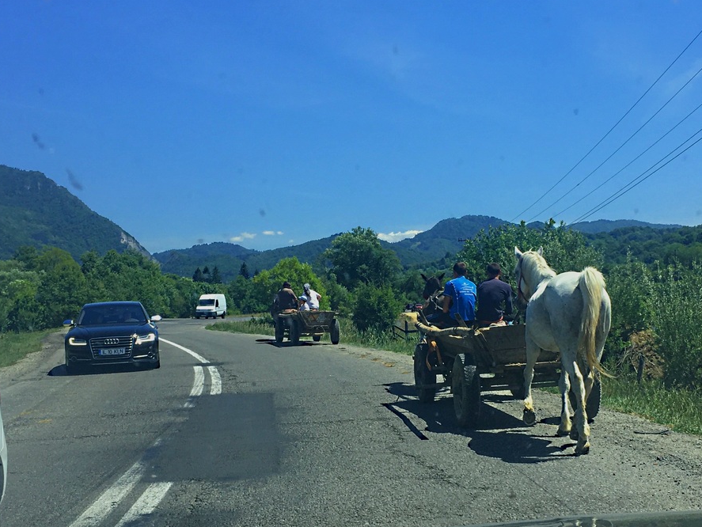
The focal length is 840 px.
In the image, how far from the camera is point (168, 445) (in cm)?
977

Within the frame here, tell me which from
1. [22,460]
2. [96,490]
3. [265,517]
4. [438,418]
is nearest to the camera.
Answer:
[265,517]

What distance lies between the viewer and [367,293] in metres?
38.7

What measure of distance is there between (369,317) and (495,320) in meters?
26.8

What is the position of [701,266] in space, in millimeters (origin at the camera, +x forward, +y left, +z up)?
(16577, -6984, -63)

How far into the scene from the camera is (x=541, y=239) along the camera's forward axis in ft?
95.3

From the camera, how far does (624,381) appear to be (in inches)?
608

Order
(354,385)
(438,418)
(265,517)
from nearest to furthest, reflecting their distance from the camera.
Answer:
(265,517), (438,418), (354,385)

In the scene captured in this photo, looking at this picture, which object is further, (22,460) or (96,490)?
(22,460)

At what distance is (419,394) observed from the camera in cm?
1308

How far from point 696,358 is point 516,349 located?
6.72 m

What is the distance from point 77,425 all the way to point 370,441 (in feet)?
15.0

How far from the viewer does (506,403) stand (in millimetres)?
12290

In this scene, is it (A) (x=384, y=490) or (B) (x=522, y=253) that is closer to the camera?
(A) (x=384, y=490)

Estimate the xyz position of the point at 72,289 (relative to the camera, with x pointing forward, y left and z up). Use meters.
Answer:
(75.48, 24.54, -2.37)

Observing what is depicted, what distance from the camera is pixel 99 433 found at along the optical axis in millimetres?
10963

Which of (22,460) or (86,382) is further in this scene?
(86,382)

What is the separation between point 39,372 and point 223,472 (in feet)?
47.4

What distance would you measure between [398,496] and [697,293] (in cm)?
1064

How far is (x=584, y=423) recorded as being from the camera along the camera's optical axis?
8.64 m

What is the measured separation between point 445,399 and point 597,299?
4.60m

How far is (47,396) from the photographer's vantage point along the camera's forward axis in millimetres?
15397

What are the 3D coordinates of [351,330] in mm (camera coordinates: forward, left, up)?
(38657, -18, -3104)
